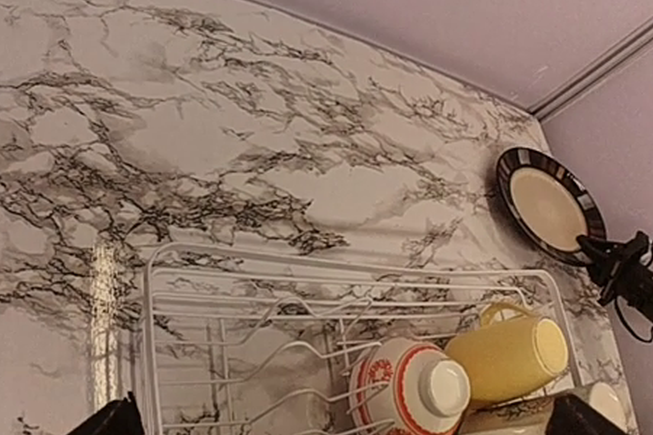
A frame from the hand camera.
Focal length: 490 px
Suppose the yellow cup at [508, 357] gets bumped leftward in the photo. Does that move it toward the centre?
yes
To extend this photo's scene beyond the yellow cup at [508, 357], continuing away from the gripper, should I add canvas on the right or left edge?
right
